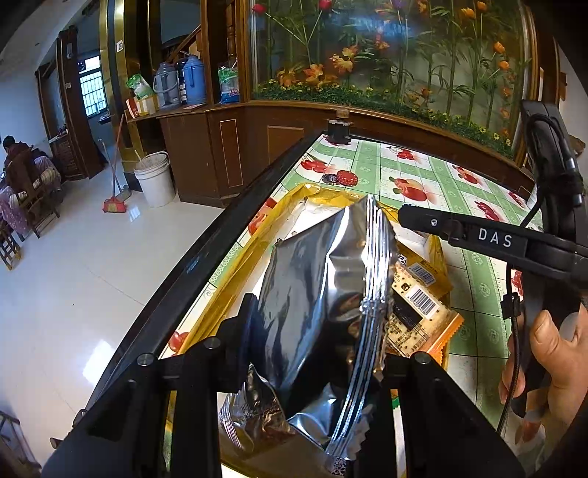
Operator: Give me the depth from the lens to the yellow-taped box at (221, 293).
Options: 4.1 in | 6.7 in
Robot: 6.7 in
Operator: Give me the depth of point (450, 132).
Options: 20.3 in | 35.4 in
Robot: 35.4 in
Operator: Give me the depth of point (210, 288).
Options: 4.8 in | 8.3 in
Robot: 8.3 in
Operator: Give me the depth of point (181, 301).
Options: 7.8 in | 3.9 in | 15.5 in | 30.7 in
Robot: 7.8 in
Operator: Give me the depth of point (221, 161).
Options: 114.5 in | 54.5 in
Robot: 54.5 in
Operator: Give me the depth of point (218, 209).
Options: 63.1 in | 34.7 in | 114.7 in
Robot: 63.1 in
